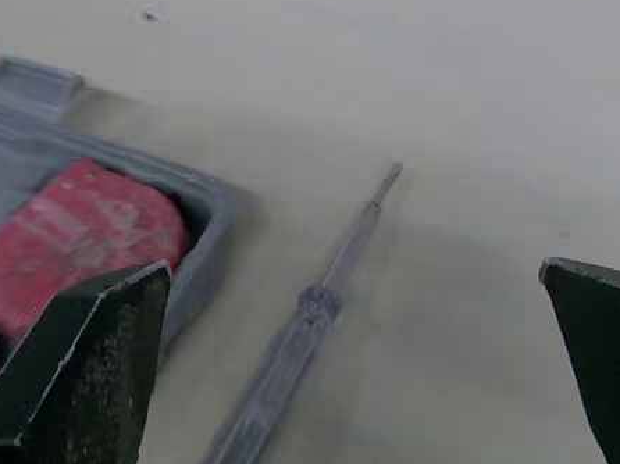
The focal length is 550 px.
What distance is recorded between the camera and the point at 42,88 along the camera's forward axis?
0.231m

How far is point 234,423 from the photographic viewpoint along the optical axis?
0.483 feet

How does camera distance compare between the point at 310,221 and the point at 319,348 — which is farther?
the point at 310,221

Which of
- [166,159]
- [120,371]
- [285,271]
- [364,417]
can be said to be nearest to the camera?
[120,371]

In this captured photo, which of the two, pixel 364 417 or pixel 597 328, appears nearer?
pixel 597 328

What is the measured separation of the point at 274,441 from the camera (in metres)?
0.144

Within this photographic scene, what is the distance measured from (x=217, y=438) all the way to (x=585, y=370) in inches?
3.79

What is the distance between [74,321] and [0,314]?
10.6 centimetres

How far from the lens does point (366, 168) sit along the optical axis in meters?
0.202

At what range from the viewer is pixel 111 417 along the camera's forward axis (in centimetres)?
7.1

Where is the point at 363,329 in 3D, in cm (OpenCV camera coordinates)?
(1.6, 2.9, 16.1)

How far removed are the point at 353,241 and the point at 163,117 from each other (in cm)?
10.1

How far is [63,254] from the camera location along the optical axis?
166 mm

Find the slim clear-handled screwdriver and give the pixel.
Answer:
(288, 356)

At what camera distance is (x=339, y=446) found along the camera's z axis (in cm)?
14.2

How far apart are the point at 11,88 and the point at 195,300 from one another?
0.145 metres

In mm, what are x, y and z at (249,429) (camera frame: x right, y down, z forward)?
(-17, 54, 146)

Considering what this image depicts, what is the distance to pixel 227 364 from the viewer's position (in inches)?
6.16
